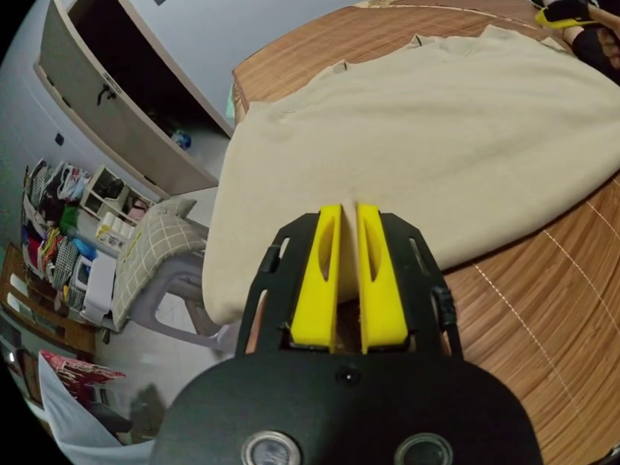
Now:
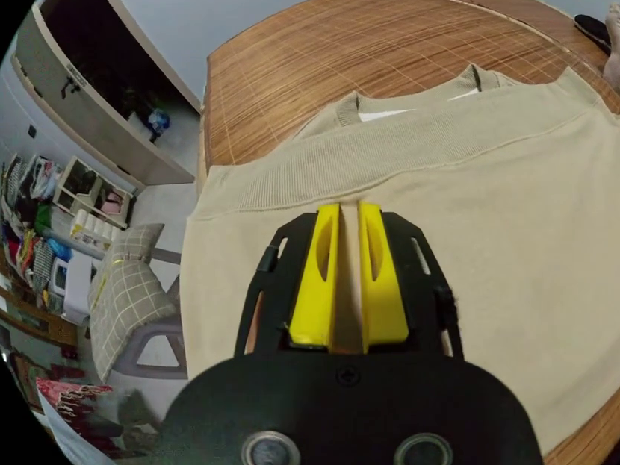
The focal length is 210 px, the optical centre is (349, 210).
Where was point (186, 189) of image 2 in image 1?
[208, 194]
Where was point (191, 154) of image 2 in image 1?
[214, 168]
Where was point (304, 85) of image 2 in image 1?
[311, 72]
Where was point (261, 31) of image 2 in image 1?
[275, 51]
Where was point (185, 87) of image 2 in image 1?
[209, 106]
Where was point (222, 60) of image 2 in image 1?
[245, 71]
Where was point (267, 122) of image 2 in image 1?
[288, 92]
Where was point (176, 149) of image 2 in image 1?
[200, 164]
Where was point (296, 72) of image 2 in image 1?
[305, 67]
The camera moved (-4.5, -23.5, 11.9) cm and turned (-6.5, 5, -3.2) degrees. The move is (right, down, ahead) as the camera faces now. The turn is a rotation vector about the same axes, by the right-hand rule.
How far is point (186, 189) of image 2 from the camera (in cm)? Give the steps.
Same point in image 1: (208, 194)
Lens distortion: too large to triangulate
Depth by eye ≈ 145.1 cm
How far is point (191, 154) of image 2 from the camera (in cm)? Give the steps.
Same point in image 1: (214, 168)
Lens distortion: too large to triangulate
Depth by eye ≈ 167.3 cm
